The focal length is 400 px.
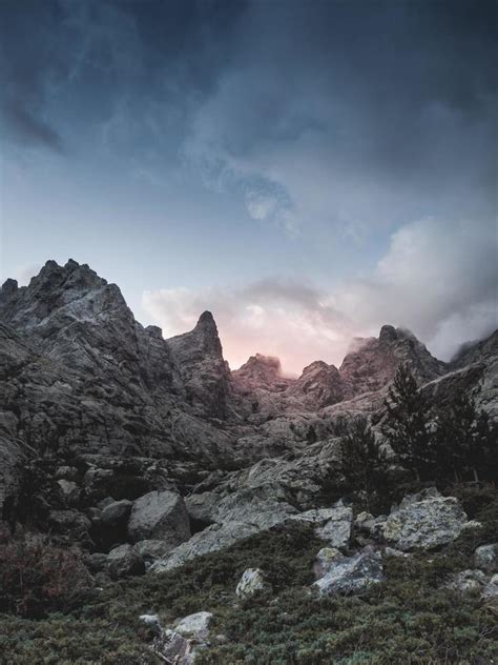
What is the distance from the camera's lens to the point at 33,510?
35.3 meters

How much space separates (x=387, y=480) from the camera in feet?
120

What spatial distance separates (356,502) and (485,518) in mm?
17833

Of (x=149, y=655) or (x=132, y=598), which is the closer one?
(x=149, y=655)

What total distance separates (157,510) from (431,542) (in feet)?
80.0

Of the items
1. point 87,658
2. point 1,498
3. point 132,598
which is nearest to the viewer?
point 87,658

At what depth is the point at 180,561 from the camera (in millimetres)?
24438

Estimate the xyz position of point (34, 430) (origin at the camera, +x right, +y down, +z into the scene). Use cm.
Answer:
(-3822, 1747, 7144)

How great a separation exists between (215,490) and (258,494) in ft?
48.5

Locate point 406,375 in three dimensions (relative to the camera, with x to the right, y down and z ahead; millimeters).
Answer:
(17466, 4732, 44656)

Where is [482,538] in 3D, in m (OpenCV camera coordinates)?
(9.98, 8.77, 17.14)

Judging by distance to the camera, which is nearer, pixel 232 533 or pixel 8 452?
pixel 232 533

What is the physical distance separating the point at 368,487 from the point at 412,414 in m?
11.9

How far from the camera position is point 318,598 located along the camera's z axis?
13438 millimetres

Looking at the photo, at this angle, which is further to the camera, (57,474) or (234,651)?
(57,474)

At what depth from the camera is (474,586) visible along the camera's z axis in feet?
43.5

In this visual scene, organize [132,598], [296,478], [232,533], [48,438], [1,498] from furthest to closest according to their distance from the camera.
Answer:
[48,438]
[296,478]
[1,498]
[232,533]
[132,598]

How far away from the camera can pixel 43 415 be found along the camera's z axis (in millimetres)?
75562

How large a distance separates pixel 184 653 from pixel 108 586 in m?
9.21

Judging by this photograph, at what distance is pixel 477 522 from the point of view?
19.6m

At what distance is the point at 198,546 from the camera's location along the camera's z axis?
2612 centimetres

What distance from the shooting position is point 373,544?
66.8ft

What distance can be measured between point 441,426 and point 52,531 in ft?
118
